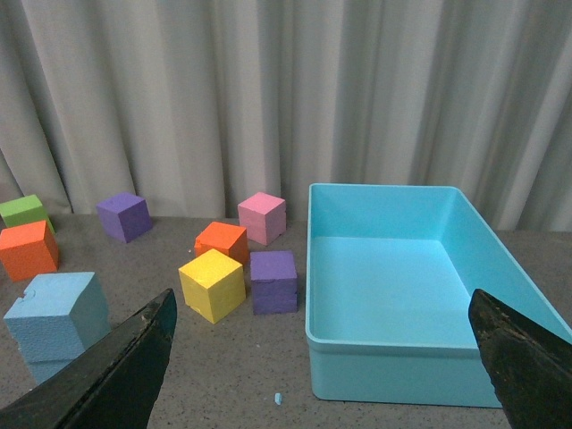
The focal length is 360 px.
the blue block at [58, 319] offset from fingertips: 220 mm to the left; 175 mm down; 160 mm forward
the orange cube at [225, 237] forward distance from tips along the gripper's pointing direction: 365 mm
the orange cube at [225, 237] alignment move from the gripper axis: 99 mm to the left; 217 mm down
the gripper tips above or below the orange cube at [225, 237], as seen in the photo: below
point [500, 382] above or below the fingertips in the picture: below
